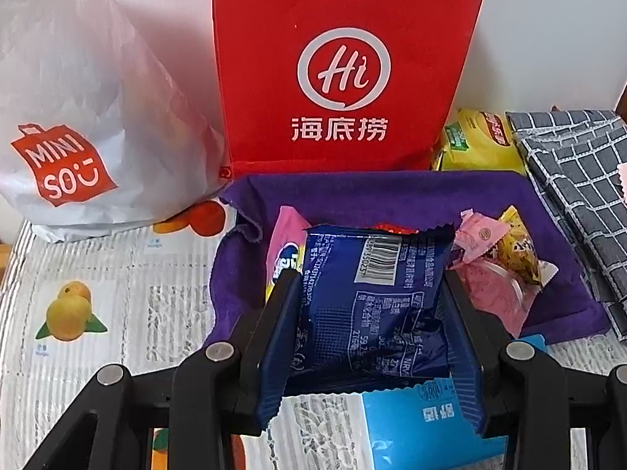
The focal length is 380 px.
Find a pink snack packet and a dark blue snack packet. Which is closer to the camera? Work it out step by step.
Pink snack packet: at (479, 232), depth: about 33.9 cm
Dark blue snack packet: at (370, 329), depth: about 10.3 cm
Comparison: 10.3 < 33.9
Closer: dark blue snack packet
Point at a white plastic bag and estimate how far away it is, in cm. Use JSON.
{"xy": [66, 109], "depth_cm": 21.4}
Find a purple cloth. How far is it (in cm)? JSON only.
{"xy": [421, 201], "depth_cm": 42.3}
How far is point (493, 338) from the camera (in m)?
0.082
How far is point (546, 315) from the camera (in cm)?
32.4
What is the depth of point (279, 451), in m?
0.225
